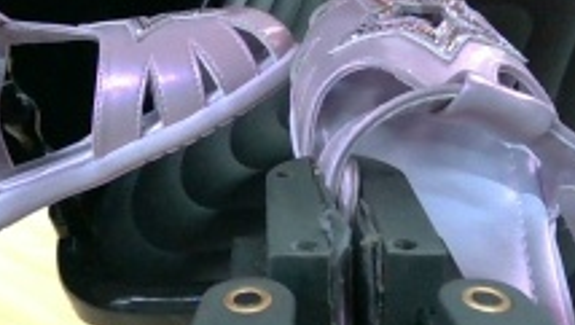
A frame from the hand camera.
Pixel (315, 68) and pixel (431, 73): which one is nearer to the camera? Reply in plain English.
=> I'd say pixel (431, 73).
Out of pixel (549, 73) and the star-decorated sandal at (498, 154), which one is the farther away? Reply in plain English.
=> The farther one is pixel (549, 73).
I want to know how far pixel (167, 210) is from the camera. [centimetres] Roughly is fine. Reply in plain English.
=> Its depth is about 28 cm.
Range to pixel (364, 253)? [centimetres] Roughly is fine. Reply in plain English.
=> Looks like 8 cm.
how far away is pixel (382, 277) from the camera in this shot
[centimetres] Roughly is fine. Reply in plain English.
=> The camera is 8 cm from pixel (382, 277).
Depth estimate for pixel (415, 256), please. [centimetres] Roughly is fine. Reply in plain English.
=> 7 cm.
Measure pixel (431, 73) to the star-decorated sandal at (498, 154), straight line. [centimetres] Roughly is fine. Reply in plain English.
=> Around 3 cm, point to point.
